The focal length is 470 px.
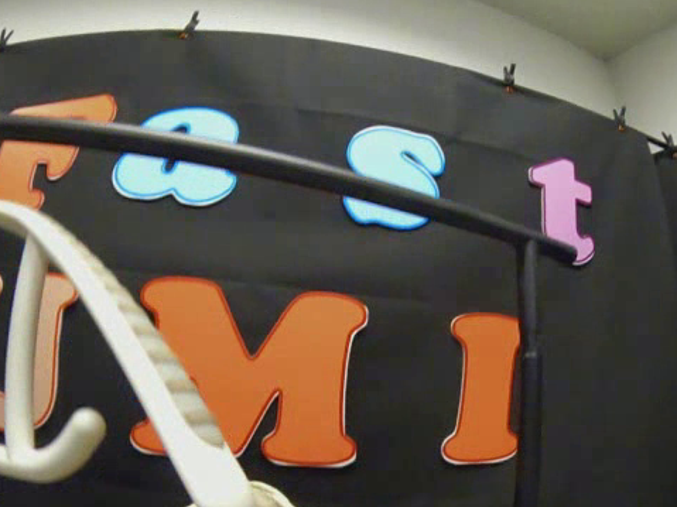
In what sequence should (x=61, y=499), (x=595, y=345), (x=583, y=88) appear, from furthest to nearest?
(x=583, y=88) > (x=595, y=345) > (x=61, y=499)

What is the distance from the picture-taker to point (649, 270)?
978 mm

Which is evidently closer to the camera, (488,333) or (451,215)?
(451,215)

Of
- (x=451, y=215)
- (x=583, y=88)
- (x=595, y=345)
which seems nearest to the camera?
(x=451, y=215)

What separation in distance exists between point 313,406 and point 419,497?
0.901ft

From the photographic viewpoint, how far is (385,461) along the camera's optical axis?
0.704m

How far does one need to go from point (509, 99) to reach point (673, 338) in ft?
2.739

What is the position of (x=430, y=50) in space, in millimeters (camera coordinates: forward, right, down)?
(1843, 374, -1067)

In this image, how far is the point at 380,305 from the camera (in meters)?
0.804

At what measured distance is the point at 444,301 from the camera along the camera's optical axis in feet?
2.722

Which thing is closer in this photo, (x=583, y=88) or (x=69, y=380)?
(x=69, y=380)

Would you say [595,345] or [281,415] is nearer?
[281,415]

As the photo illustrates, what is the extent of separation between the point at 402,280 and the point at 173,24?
1160mm

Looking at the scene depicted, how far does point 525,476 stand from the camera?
0.946 feet

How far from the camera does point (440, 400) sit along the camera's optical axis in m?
0.760

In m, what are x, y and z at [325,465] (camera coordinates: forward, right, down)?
(0.686, -0.029, 0.402)

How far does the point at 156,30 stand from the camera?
0.998 m

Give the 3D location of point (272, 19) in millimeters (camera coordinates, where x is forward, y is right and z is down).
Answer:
(1717, -313, -1171)

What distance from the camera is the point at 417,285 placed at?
0.830 m

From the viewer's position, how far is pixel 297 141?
0.898 m

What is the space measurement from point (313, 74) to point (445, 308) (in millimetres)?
673

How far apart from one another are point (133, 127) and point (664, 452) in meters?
1.251

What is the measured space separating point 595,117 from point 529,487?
1258 millimetres
